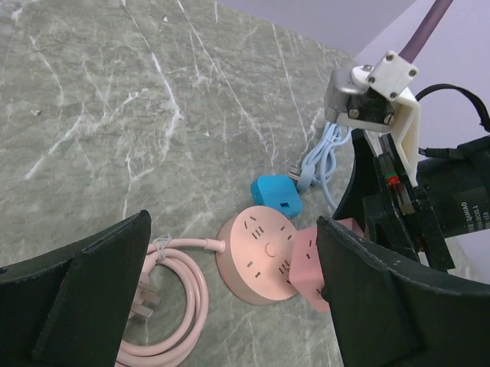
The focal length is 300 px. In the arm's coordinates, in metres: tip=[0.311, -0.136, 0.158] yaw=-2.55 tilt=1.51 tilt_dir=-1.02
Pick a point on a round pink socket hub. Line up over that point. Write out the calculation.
Round pink socket hub: pixel (254, 263)
Going straight down, the gripper lands at: (146, 285)
Error right in the picture ≈ 0.096 m
Error up in the picture ≈ 0.035 m
Picture right, in the arm's axes = (cos(yaw), sin(yaw)) = (cos(-2.55), sin(-2.55)) = (-0.830, -0.558)
Picture up, in the arm's axes = (-sin(yaw), cos(yaw)) = (0.558, -0.830)
Move = error right × picture right + error up × picture up = 0.096 × (-0.830, -0.558) + 0.035 × (0.558, -0.830) = (-0.060, -0.083) m
New position = tip + move = (0.311, -0.136) + (-0.060, -0.083) = (0.251, -0.219) m
Length of the move = √((-0.060)² + (-0.083)²) = 0.102 m
Lined up before the move (within 0.02 m)? 0.102 ≥ 0.02, so no
